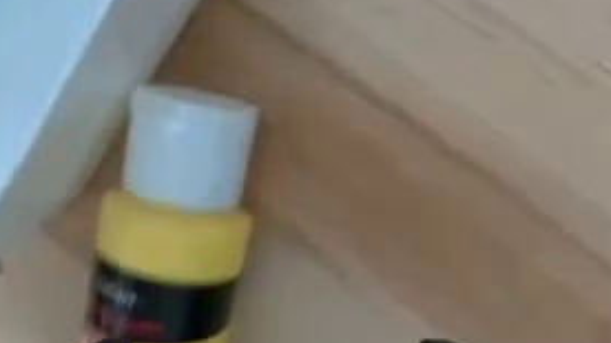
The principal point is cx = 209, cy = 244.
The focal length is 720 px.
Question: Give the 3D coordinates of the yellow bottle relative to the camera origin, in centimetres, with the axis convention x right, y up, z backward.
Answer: (-0.7, 0.4, -14.7)

